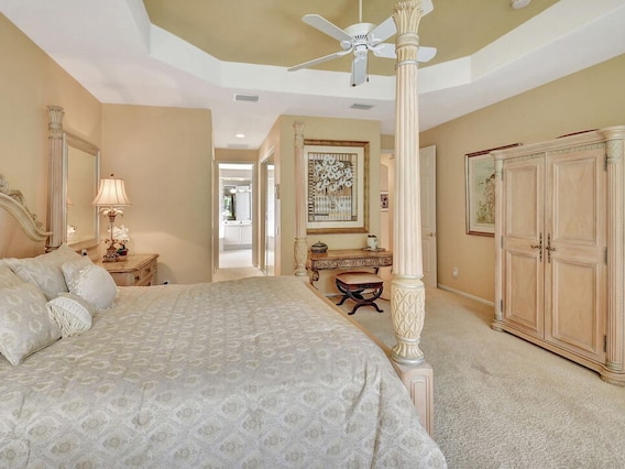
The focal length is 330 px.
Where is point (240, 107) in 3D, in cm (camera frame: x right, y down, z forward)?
(-93, -163, 424)

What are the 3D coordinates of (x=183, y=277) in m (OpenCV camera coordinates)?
(-1.67, 0.56, 4.23)

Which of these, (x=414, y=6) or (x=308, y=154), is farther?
(x=308, y=154)

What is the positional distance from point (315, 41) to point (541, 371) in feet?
11.3

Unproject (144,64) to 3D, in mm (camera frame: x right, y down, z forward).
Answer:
(-1523, -1538, 2955)

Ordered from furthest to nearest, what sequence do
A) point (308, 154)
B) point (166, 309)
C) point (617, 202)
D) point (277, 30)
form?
point (308, 154), point (277, 30), point (617, 202), point (166, 309)

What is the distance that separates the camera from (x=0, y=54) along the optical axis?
218 centimetres

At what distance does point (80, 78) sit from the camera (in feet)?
10.5

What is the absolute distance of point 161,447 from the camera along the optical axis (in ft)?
3.45

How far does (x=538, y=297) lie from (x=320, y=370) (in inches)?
107

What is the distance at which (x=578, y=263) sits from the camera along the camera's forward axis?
9.09 ft

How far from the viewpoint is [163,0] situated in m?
2.51

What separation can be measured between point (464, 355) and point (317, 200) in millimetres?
2702

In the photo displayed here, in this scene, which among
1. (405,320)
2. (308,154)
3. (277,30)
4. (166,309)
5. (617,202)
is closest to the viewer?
(405,320)

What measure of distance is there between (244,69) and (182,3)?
1078 millimetres

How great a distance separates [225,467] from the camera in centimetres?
109

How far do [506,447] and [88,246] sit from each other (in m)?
3.89

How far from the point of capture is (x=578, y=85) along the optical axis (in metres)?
3.37

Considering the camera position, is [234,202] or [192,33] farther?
[234,202]

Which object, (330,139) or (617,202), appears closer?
(617,202)

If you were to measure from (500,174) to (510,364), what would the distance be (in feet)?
5.99

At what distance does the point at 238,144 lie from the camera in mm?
6666

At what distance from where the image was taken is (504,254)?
346 centimetres
